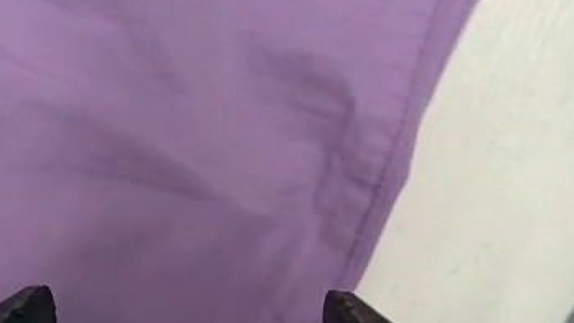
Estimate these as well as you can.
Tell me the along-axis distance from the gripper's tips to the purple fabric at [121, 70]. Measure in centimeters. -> The purple fabric at [121, 70]: 5.4 cm.
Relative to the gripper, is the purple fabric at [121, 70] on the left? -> Yep
